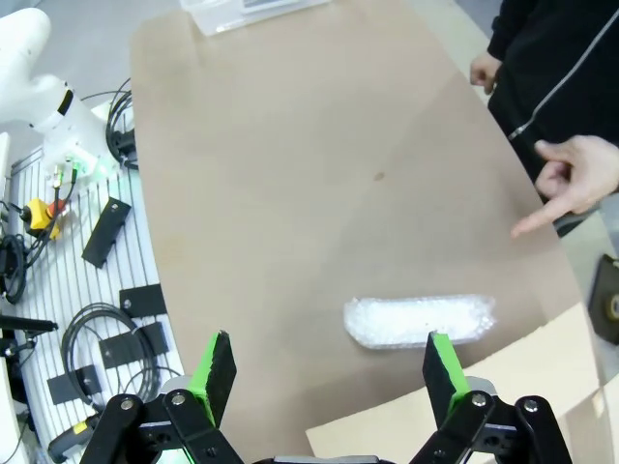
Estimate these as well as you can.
- How broad is the bubble wrap at (383, 324)?
- ~54 mm
- Find the distance between the bubble wrap at (383, 324) and the camera.
- ~369 mm
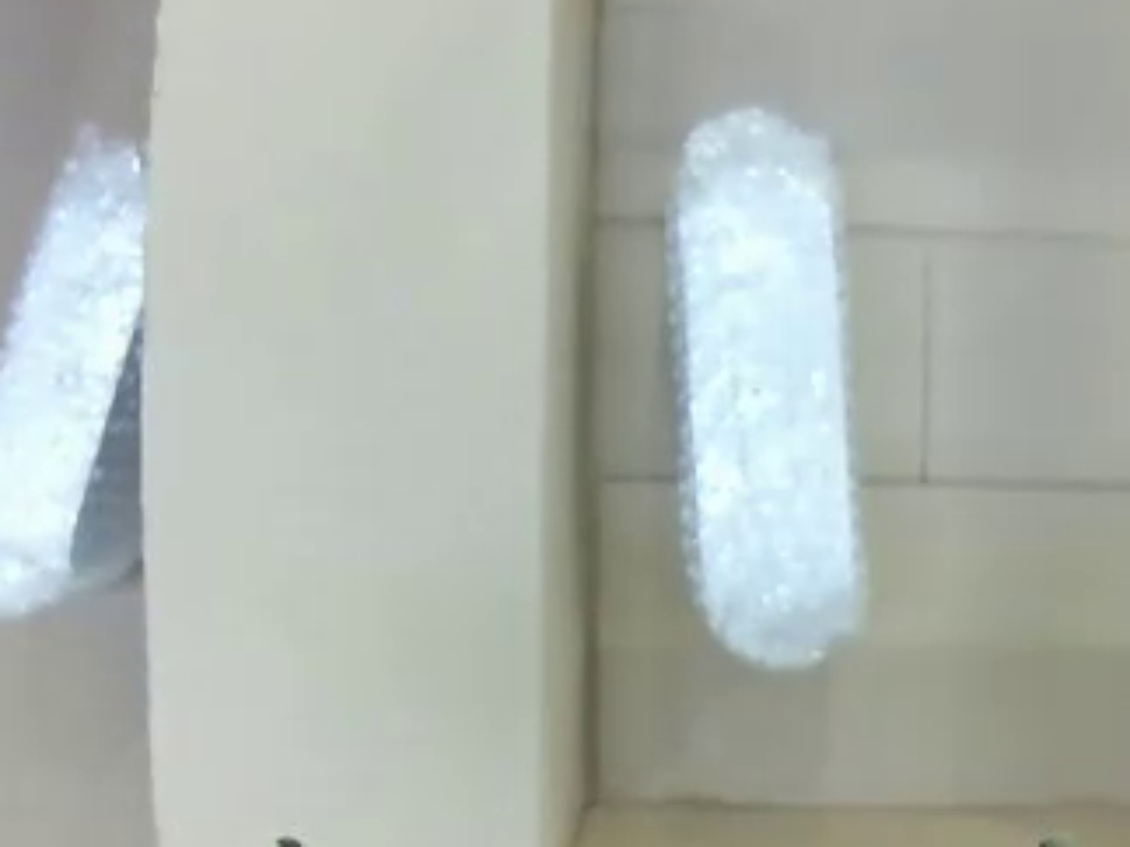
- Find the distance between the bubble wrap at (760, 341) and the camera.
- ~379 mm
